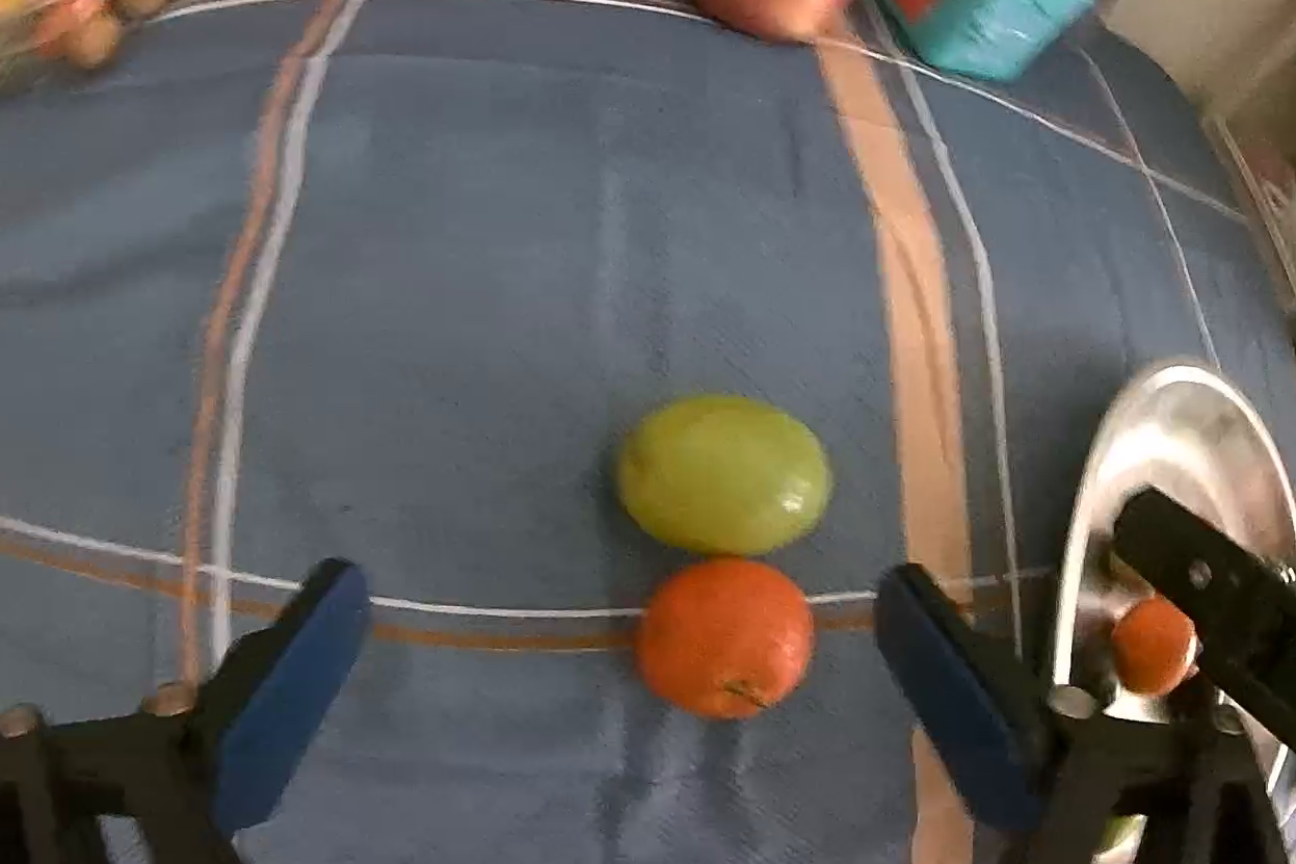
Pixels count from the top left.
Q1. Relative to the photo, should the green fruit located at (713, 472) be pushed down or up so it arrives at the round orange located at (724, 640)?
A1. down

Q2. Camera-relative depth: does the steel bowl located at (1164, 448) move closer or farther to get to the round orange located at (724, 640)?
A2. closer

Q3. Is the steel bowl located at (1164, 448) to the left or right of the round orange located at (724, 640) in the image?
A3. right

